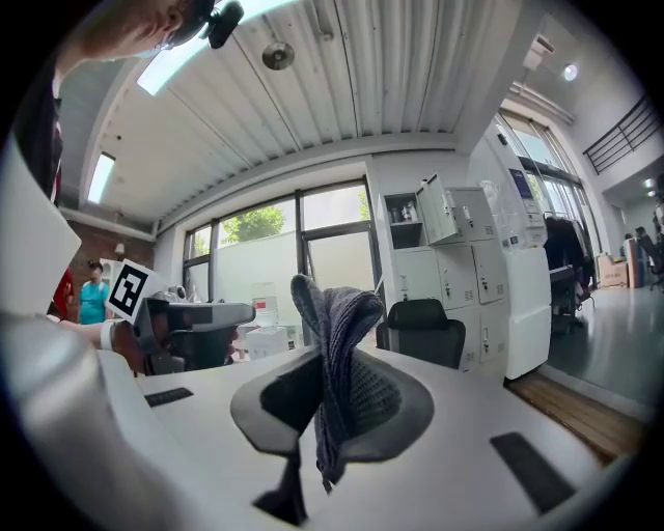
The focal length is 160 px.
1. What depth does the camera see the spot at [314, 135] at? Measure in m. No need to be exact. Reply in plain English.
1.6 metres.
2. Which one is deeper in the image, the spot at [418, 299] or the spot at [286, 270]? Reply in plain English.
That's the spot at [286, 270].
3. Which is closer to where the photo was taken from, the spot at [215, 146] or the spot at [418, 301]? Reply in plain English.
I'd say the spot at [418, 301].
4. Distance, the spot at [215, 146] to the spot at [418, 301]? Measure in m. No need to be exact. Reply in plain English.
It's about 2.7 metres.
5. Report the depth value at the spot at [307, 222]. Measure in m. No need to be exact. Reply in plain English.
Around 2.1 metres.
